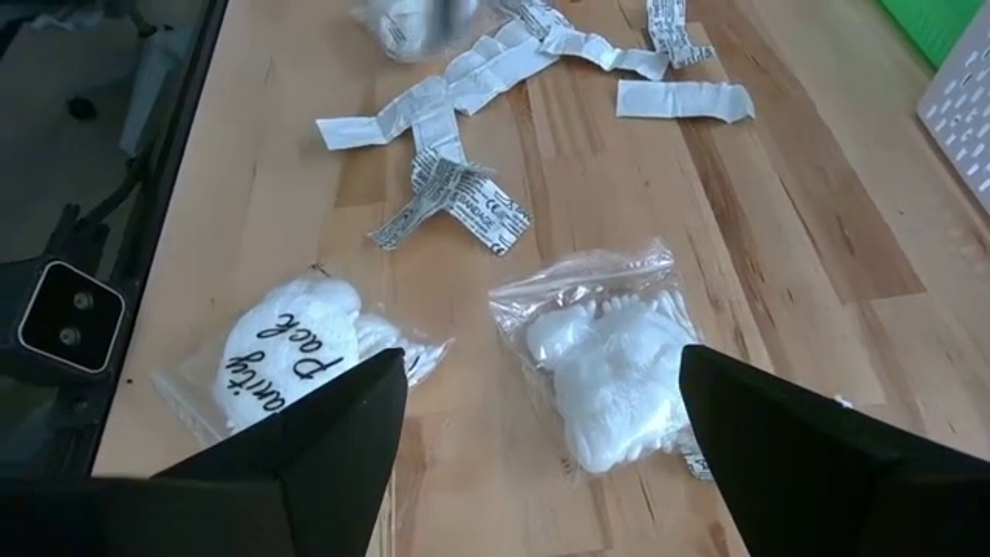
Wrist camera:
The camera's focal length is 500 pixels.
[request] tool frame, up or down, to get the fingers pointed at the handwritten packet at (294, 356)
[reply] down
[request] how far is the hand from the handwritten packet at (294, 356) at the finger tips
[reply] 149 mm
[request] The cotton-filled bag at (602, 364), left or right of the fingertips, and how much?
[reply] 32 mm right
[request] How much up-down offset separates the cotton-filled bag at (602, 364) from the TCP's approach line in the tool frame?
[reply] 53 mm down
